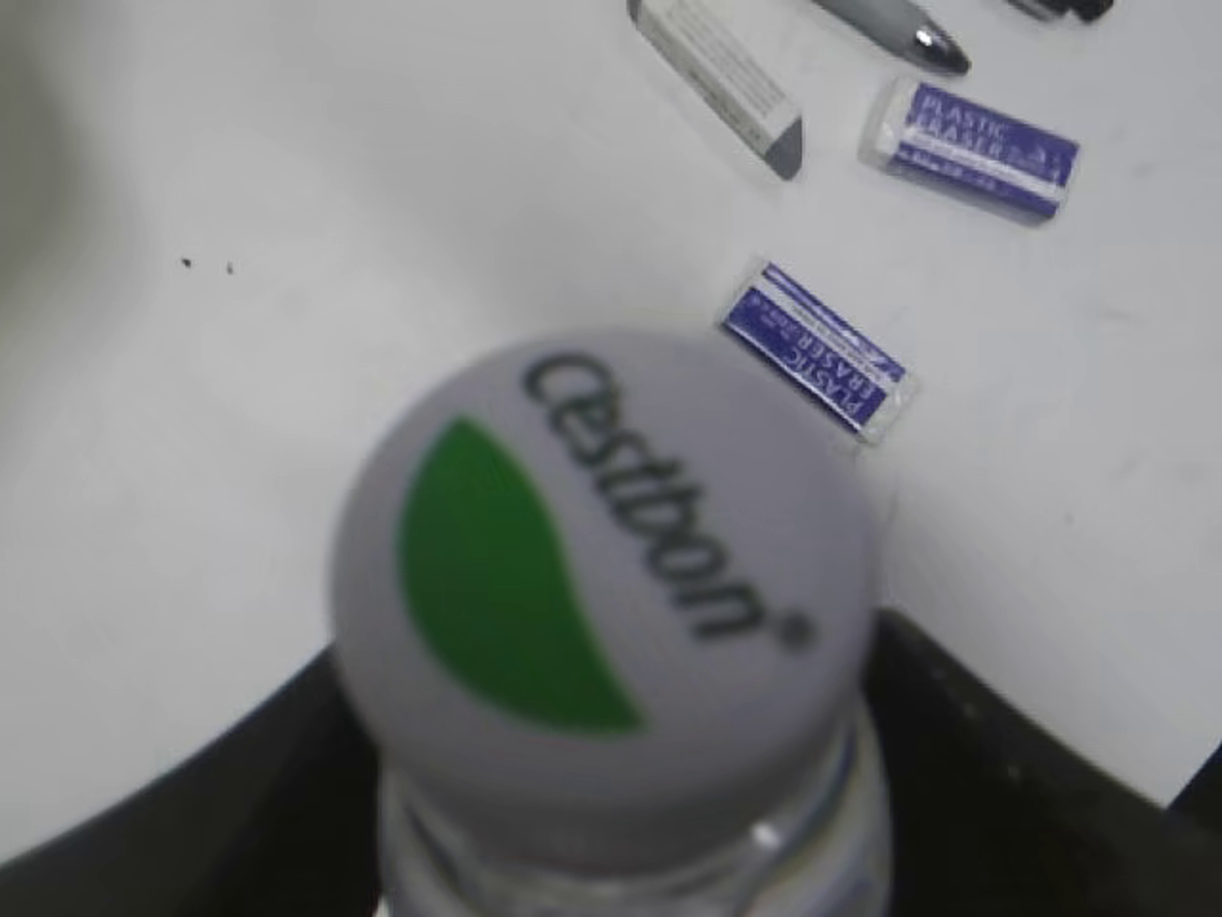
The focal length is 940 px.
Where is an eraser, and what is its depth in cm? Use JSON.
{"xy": [927, 134], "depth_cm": 23.6}
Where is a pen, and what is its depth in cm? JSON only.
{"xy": [902, 27], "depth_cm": 24.1}
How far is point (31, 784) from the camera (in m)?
0.237
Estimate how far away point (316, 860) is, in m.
0.085
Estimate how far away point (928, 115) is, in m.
0.237
